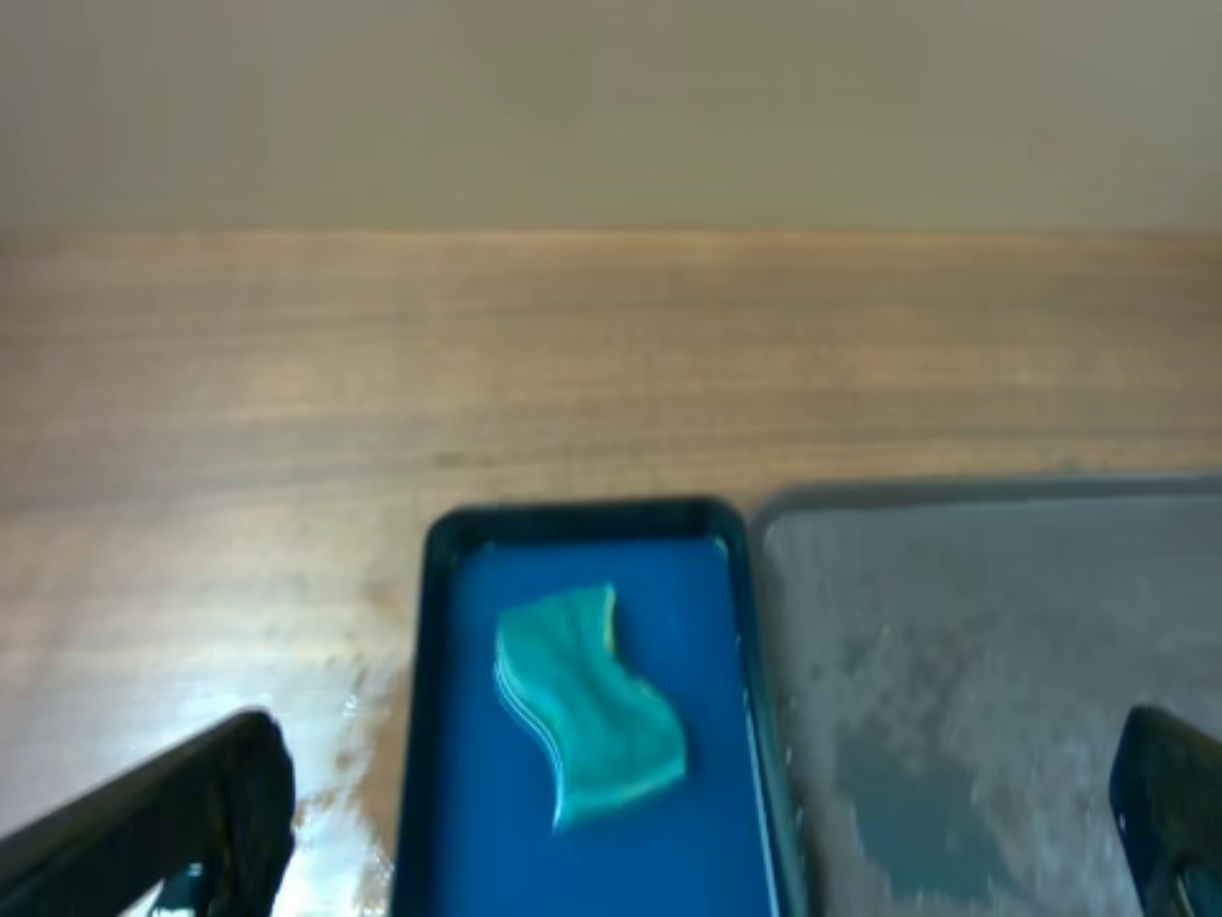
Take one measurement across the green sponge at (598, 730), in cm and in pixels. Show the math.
Actual span ~ 11.7 cm
Edges: (544, 600), (629, 804)
Span in pixels = sqrt((629 - 544)**2 + (804 - 600)**2) = 221 px
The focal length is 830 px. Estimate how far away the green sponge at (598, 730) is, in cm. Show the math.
Distance from the camera = focal length * actual span / span in pixels = 830 * 11.7 / 221 = 43.9 cm
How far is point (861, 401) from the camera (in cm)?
60.7
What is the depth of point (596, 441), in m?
0.57
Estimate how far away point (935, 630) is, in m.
0.50
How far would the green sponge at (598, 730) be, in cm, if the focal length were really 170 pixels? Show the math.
Distance from the camera = focal length * actual span / span in pixels = 170 * 11.7 / 221 = 9.0 cm
